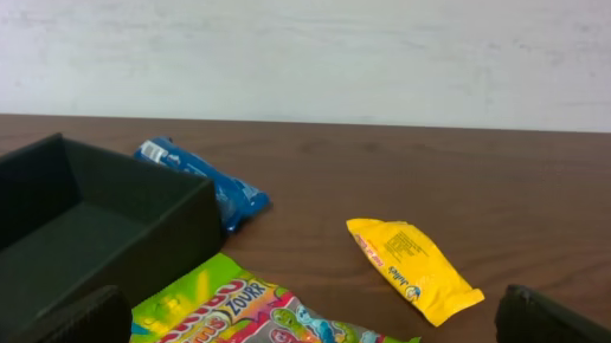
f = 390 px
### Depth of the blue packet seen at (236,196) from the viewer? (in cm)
38.5 cm

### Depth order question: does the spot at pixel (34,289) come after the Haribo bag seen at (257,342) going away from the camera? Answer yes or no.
yes

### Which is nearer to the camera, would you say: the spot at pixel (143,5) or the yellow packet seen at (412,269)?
the yellow packet seen at (412,269)

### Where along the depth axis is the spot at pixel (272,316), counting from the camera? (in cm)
26.9 cm

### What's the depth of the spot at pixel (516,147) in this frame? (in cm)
56.6 cm

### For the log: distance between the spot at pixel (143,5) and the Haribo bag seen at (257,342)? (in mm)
495 mm

